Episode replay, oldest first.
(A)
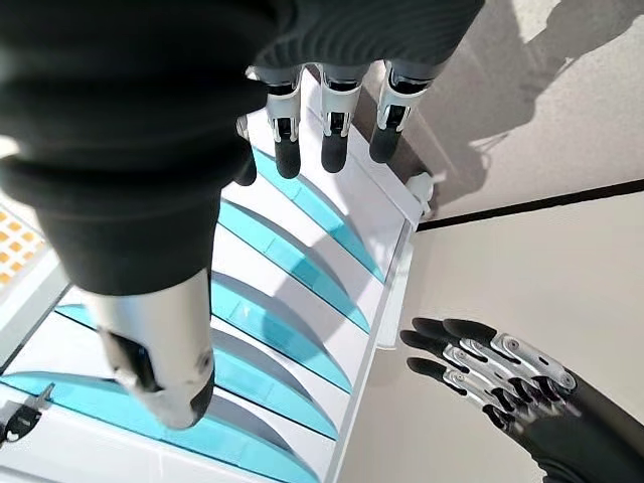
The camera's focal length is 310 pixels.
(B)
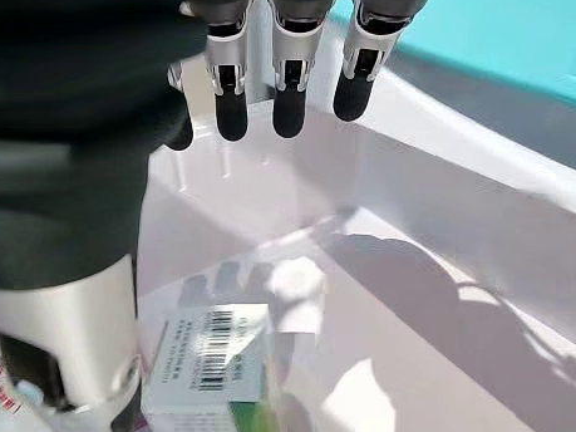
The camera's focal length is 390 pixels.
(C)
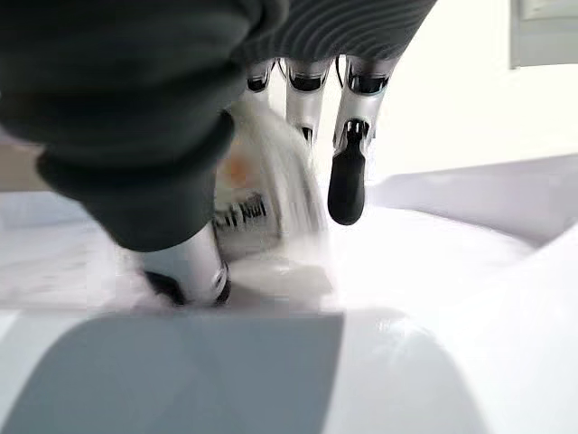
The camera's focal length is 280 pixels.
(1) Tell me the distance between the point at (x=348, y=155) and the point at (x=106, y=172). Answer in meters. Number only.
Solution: 0.081
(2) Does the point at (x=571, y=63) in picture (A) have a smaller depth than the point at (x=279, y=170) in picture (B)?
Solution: Nope
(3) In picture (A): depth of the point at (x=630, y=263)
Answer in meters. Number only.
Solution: 0.629
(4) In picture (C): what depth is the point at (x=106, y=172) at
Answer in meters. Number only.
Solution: 0.045
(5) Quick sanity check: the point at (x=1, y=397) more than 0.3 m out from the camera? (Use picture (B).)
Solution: Nope
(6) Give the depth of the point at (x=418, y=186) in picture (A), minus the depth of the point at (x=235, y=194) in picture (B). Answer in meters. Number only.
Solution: 0.594
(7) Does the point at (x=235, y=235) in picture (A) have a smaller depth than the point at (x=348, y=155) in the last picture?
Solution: Nope
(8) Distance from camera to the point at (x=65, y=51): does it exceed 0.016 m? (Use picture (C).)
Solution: Yep
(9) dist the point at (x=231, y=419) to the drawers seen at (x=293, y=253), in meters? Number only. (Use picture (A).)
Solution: 0.260
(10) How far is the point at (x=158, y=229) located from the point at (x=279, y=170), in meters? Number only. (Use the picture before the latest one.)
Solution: 0.081
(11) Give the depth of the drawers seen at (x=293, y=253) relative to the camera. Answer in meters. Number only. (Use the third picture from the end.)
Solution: 0.529
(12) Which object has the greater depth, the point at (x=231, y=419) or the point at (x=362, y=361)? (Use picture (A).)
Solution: point at (x=362, y=361)
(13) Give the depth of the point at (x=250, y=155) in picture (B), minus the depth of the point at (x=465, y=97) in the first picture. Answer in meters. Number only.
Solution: -0.479
